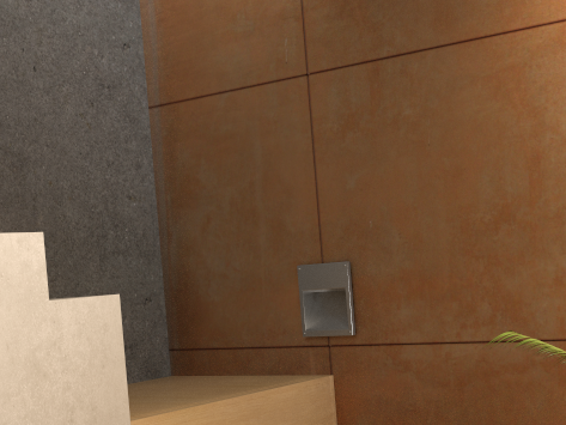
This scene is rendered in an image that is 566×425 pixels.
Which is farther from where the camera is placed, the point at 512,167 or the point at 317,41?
the point at 317,41

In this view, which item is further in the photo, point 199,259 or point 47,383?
point 199,259

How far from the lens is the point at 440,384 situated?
3500 millimetres

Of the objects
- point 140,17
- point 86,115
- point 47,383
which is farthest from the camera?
point 140,17

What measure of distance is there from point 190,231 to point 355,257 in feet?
2.56

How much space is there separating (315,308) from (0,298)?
1.44 metres

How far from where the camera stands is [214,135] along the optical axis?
4103 millimetres

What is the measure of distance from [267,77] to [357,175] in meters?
0.54

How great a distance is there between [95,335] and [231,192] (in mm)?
1258

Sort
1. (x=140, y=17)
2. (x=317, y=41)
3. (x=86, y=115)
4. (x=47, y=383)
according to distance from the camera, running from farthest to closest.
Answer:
(x=140, y=17) → (x=86, y=115) → (x=317, y=41) → (x=47, y=383)

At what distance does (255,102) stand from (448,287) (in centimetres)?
104

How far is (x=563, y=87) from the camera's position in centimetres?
324

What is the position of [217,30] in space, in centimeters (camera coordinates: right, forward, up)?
(-25, 409, 68)

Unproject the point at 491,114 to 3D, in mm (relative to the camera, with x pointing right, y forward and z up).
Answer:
(664, 3389, 311)

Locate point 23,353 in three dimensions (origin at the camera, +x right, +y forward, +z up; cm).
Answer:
(-66, 271, -36)

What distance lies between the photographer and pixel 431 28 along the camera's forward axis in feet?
11.6

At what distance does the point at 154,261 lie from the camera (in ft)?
13.9

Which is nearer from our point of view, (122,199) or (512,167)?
(512,167)

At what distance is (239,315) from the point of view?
13.2 feet

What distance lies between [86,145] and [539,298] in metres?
1.78

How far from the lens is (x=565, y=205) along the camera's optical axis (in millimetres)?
3236

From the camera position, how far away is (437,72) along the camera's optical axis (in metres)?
3.51

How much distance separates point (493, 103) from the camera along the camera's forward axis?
11.1ft
